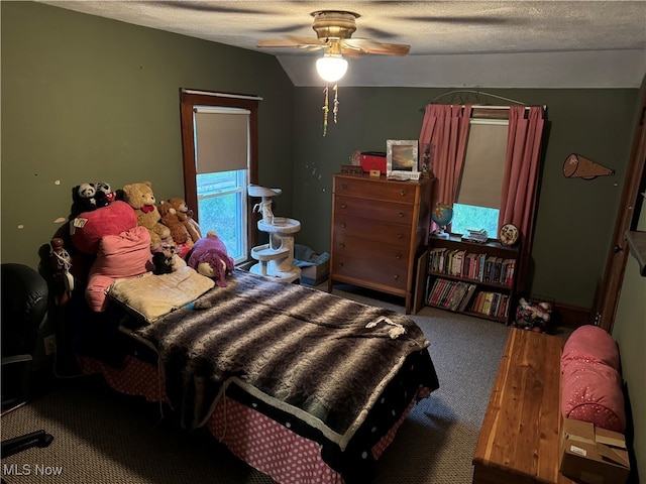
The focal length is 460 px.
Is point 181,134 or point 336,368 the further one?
point 181,134

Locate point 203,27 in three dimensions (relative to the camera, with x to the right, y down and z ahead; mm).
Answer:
(-723, -1297, 2752)

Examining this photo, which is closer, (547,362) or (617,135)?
(547,362)

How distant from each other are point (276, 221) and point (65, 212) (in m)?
1.84

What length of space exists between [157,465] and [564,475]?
175 cm

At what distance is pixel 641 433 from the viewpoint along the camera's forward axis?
57.0 inches

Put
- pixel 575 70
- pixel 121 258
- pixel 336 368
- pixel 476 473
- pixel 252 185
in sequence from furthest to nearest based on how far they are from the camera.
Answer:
1. pixel 252 185
2. pixel 575 70
3. pixel 121 258
4. pixel 336 368
5. pixel 476 473

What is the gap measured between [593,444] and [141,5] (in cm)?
262

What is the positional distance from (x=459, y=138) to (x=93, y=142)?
9.04 feet

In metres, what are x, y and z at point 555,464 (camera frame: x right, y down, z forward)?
(0.83, 0.79, 1.62)

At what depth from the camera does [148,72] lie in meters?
3.01

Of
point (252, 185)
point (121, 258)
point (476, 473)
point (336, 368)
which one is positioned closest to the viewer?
point (476, 473)

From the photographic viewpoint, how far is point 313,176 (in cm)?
464

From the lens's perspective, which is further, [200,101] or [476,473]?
[200,101]

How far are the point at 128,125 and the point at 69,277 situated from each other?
3.42ft

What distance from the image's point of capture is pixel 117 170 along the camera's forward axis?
9.60 feet

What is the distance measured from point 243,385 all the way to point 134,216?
1.43 metres

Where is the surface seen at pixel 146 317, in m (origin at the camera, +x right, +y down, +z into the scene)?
(-0.94, 0.40, 2.42)

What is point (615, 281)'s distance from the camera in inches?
104

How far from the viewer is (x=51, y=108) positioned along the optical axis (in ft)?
8.26

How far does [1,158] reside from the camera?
7.64 ft

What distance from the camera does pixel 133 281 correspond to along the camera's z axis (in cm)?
264

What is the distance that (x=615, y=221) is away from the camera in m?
3.30
